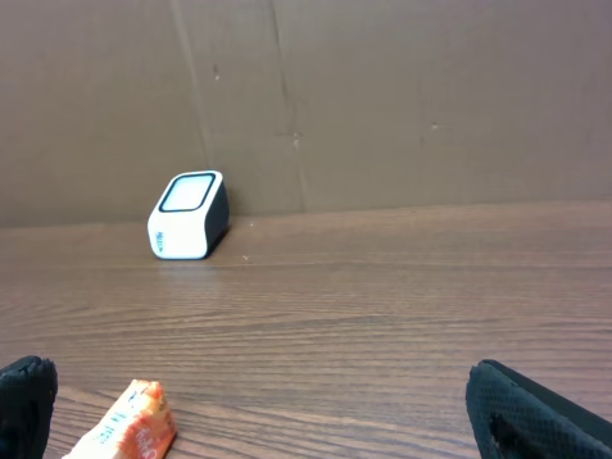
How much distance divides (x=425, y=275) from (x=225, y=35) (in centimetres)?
41.2

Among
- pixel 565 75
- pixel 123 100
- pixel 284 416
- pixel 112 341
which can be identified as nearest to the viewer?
pixel 284 416

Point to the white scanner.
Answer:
(187,213)

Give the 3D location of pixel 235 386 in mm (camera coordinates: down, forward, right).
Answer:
(132, 345, -60)

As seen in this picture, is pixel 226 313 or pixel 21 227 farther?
pixel 21 227

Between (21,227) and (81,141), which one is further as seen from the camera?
(21,227)

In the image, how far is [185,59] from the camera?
592 mm

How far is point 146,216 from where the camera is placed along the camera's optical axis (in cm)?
74.0

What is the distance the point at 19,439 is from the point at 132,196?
0.705 meters

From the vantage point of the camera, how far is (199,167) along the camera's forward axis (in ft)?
2.194

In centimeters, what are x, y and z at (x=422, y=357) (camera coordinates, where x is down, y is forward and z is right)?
(10.4, 34.9, 9.5)

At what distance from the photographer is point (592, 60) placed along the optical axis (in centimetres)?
49.4

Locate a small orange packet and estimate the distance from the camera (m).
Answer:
(136,423), 0.263 m

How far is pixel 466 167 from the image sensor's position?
57.7cm

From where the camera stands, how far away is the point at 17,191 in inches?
31.20

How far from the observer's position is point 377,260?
49.4cm

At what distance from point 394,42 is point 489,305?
335 millimetres

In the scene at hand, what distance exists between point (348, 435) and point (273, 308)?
0.169 meters

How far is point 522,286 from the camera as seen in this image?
41.6cm
